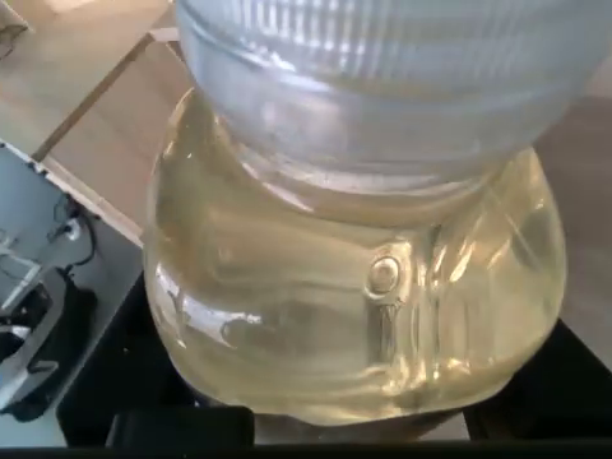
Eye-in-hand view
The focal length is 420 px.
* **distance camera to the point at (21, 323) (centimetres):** 169.2
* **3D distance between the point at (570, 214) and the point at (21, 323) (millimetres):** 1999
